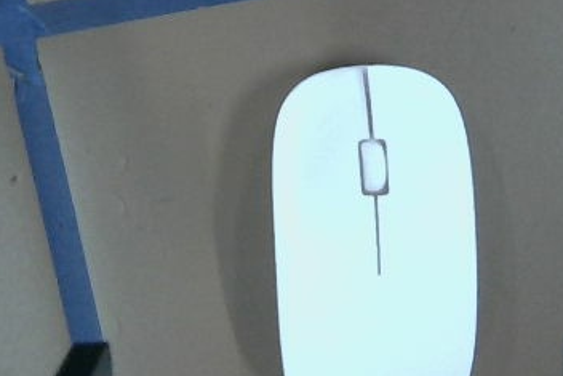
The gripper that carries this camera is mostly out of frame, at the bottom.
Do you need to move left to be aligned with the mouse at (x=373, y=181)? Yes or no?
no

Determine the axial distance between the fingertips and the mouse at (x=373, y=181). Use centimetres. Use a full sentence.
The approach depth from the fingertips to the mouse at (x=373, y=181) is about 4.8 centimetres.

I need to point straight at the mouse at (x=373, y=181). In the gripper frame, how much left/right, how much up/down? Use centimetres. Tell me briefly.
Go 1.4 centimetres right and 2.8 centimetres up.

